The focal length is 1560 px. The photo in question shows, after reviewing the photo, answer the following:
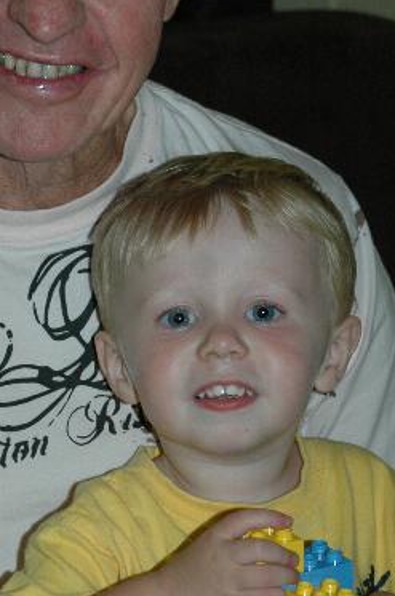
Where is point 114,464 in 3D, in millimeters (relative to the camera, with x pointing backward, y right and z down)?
(-1323, -71, 142)

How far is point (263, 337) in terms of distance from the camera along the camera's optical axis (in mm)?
1203

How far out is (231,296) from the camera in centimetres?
121

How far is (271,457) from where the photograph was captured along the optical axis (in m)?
1.24

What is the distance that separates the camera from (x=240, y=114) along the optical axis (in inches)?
95.9

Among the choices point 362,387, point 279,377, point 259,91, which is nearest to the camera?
point 279,377

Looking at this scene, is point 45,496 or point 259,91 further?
point 259,91

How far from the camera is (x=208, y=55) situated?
94.0 inches

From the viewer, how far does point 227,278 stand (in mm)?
1214

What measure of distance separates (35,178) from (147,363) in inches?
8.9

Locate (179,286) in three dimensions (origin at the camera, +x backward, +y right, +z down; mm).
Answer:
(-1211, -14, -9)

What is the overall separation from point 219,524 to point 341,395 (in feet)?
1.27

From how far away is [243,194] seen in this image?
1246 millimetres

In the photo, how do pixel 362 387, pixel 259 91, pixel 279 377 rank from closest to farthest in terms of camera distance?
pixel 279 377 → pixel 362 387 → pixel 259 91

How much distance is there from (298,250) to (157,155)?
0.22 m

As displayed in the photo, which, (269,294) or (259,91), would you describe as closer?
(269,294)

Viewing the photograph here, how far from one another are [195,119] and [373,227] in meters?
1.37

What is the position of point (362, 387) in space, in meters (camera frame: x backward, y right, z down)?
(-1.45, 0.15, 0.08)

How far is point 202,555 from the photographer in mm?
1069

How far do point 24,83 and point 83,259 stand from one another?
0.16 metres

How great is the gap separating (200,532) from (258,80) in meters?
1.39

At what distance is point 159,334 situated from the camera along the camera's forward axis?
1.21 meters
